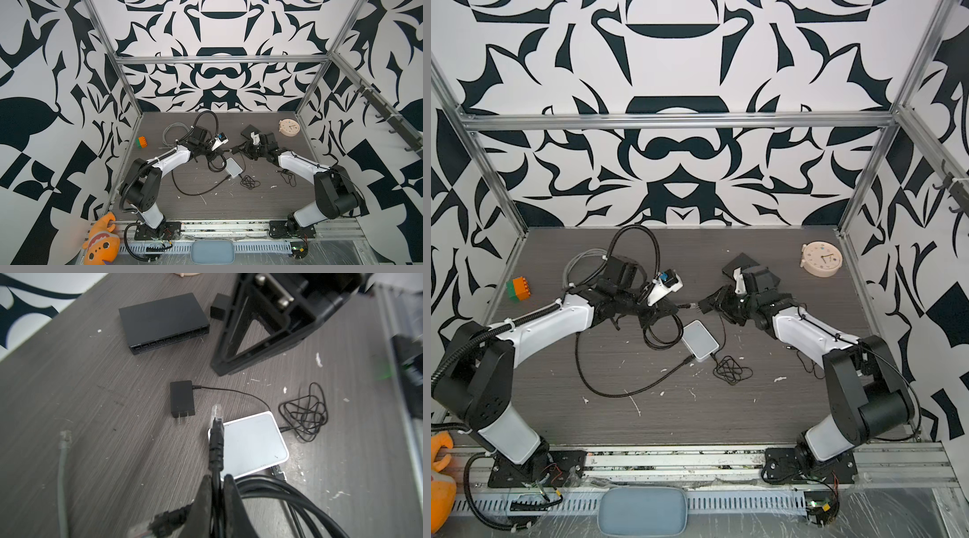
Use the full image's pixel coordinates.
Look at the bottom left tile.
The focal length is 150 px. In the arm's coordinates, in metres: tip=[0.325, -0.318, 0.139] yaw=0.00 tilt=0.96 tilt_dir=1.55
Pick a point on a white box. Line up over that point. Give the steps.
White box: at (251, 442)
Where the gripper would land: (215, 485)
Offset right in the picture ≈ 0.055 m
Offset up in the picture ≈ 0.049 m
Picture right, in the arm's axes = (cos(yaw), sin(yaw)) = (cos(0.00), sin(0.00)) = (1.000, 0.000)
Picture up, in the arm's axes = (-sin(yaw), cos(yaw)) = (0.000, 1.000)
Move = offset right · picture right + offset up · picture up = 0.055 · (1.000, 0.000) + 0.049 · (0.000, 1.000) = (0.055, 0.049) m
Target = tip + move = (0.325, -0.318) + (0.055, 0.049) = (0.380, -0.269) m
Length of the move = √(0.055² + 0.049²) = 0.074 m
Lined up already (within 0.02 m)? 0.074 ≥ 0.02, so no
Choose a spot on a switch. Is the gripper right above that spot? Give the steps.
Switch: at (160, 318)
Where the gripper would land: (215, 485)
Offset right in the picture ≈ -0.105 m
Offset up in the picture ≈ 0.274 m
Picture right, in the arm's axes = (cos(yaw), sin(yaw)) = (cos(0.00), sin(0.00)) = (1.000, 0.000)
Picture up, in the arm's axes = (-sin(yaw), cos(yaw)) = (0.000, 1.000)
Move = offset right · picture right + offset up · picture up = -0.105 · (1.000, 0.000) + 0.274 · (0.000, 1.000) = (-0.105, 0.274) m
Target = tip + move = (0.325, -0.318) + (-0.105, 0.274) = (0.220, -0.044) m
Length of the move = √((-0.105)² + 0.274²) = 0.293 m
Lined up (within 0.02 m)? 0.293 ≥ 0.02, so no
